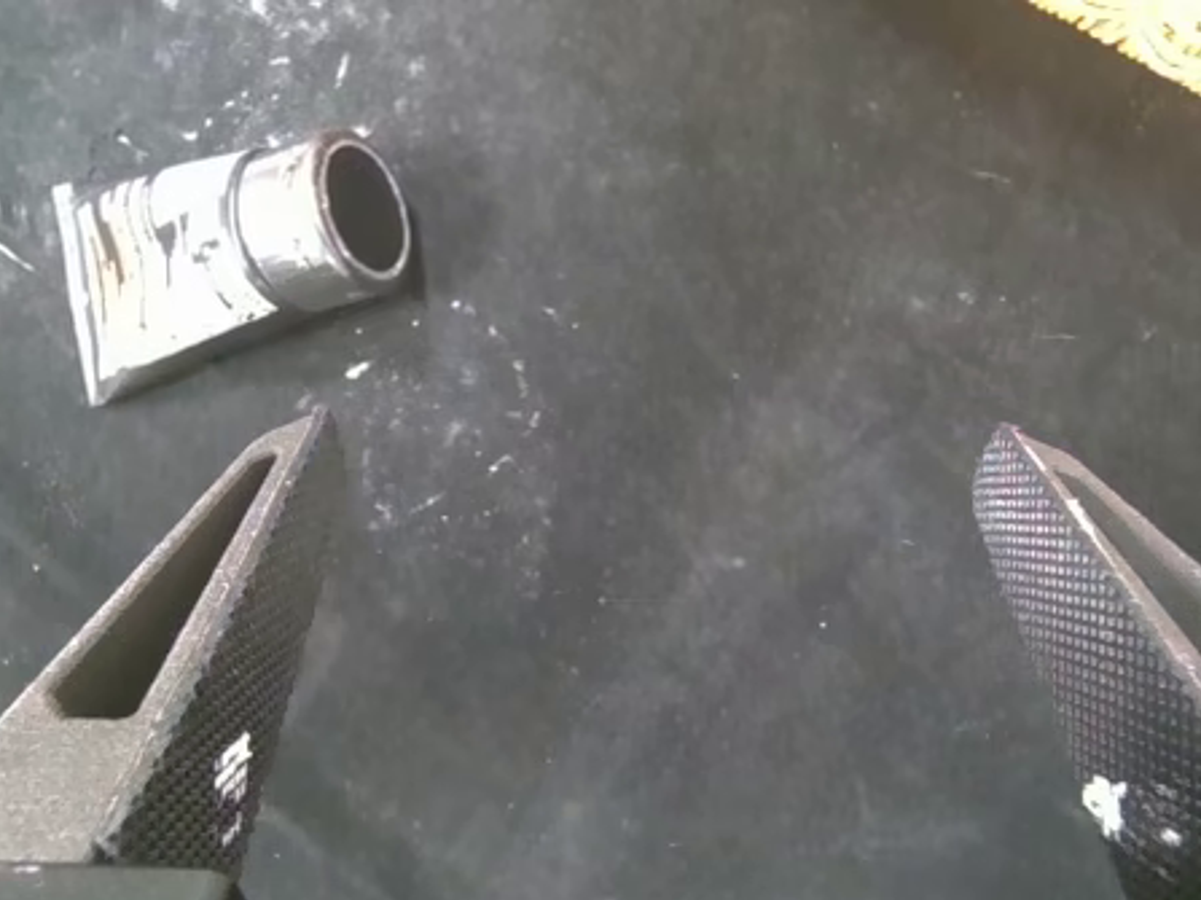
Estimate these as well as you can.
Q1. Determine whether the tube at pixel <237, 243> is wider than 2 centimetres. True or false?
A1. True

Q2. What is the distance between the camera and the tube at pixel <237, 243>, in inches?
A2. 9.6

